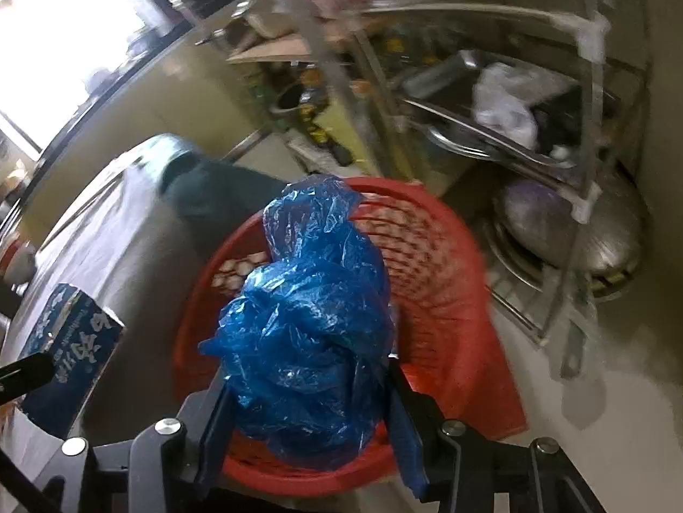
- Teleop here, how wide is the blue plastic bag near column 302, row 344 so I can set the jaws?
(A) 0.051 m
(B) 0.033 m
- A
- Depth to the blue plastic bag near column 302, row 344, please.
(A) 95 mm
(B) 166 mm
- A
